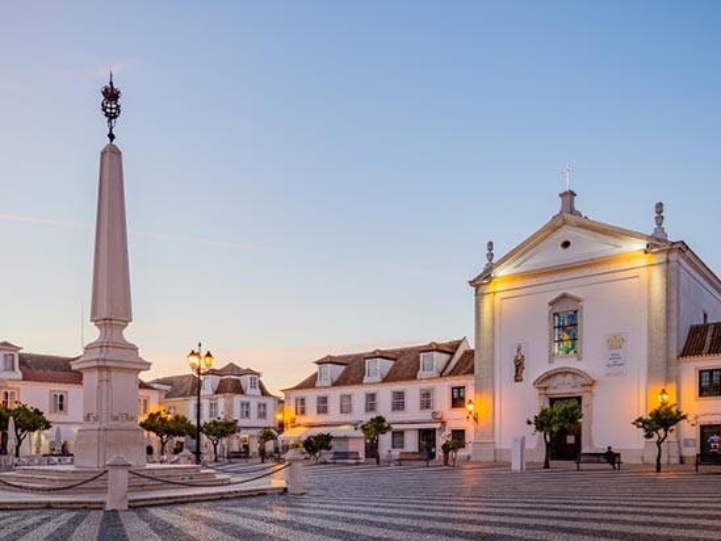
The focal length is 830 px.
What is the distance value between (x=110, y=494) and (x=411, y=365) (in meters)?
39.9

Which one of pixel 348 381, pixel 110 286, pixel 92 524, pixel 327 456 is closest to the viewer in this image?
pixel 92 524

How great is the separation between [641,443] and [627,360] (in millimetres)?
3786

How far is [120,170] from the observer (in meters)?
19.3

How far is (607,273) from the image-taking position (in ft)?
132

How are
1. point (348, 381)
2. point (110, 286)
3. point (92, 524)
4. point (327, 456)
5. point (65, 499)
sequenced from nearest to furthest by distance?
1. point (92, 524)
2. point (65, 499)
3. point (110, 286)
4. point (327, 456)
5. point (348, 381)

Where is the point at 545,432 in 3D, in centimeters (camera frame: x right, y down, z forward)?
(789, 693, 3596)

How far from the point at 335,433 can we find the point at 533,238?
61.9 ft

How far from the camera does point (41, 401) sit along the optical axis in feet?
172

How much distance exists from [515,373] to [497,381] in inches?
50.3

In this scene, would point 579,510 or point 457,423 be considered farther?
point 457,423

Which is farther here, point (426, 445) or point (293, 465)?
point (426, 445)

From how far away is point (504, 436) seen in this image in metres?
42.7

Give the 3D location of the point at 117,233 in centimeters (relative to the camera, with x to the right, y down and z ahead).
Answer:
(-557, -86, 1872)

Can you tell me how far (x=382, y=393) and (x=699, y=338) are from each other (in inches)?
844

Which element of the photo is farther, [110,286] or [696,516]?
[110,286]

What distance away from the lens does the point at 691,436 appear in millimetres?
36605

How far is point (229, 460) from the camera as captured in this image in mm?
50709

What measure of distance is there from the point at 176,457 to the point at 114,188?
44.1ft

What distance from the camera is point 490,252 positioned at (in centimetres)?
4561

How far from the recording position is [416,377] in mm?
51758

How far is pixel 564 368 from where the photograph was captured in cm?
4073

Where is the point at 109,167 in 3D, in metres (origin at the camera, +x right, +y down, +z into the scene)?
(-5.88, -2.42, 19.16)
